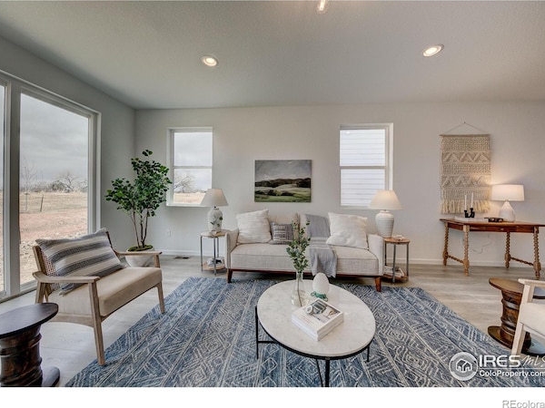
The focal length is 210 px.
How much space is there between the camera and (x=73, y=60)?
238cm

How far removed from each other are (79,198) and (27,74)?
1.49 metres

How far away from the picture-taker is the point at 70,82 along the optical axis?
267 cm

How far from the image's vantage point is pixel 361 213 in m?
3.56

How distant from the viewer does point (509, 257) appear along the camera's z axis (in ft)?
10.7

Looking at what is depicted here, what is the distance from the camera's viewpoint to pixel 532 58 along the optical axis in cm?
231

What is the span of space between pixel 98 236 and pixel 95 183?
1.79 metres

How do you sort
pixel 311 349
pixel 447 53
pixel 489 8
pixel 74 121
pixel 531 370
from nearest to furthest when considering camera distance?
1. pixel 311 349
2. pixel 531 370
3. pixel 489 8
4. pixel 447 53
5. pixel 74 121

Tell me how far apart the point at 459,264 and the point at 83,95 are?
6.08 metres

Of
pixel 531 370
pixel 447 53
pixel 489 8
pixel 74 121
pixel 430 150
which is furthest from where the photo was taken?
pixel 430 150

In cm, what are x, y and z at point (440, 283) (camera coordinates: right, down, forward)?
(213, 101, 270)

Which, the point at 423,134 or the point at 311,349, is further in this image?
the point at 423,134

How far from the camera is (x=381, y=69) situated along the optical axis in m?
2.52

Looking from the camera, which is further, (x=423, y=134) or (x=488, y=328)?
(x=423, y=134)

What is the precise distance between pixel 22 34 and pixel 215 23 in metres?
1.92

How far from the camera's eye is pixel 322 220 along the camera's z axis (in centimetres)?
323

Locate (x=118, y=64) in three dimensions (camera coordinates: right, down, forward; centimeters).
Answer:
(-183, -165, 246)

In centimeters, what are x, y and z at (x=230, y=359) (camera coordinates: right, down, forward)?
(-29, 105, 141)

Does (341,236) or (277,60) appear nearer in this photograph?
(277,60)

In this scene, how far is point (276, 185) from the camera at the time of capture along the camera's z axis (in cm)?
363

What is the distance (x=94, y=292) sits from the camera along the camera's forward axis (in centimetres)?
134

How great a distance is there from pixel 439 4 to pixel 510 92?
2.43 meters

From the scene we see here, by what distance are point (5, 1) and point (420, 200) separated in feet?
16.8
